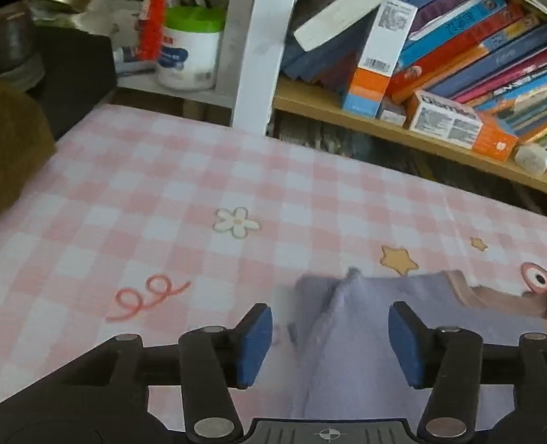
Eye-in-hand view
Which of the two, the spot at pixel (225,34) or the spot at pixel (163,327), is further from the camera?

the spot at pixel (225,34)

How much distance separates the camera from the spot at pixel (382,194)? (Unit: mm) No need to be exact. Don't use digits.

three hundred ninety-eight millimetres

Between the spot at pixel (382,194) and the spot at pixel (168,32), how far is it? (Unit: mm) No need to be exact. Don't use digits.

three hundred twenty-three millimetres

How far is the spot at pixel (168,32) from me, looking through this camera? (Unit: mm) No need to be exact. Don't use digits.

four hundred thirty-nine millimetres

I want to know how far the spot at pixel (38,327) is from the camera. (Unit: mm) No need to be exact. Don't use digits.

two hundred thirteen millimetres

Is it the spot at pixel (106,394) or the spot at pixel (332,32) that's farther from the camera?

the spot at pixel (332,32)

